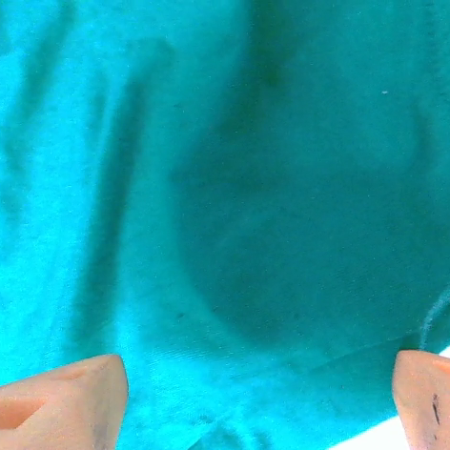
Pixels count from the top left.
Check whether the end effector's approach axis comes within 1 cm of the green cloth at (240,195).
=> no
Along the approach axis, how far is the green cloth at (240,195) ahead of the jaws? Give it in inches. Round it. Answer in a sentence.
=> Projected onto the approach axis, the distance from the fingertips to the green cloth at (240,195) comes to 2 in.
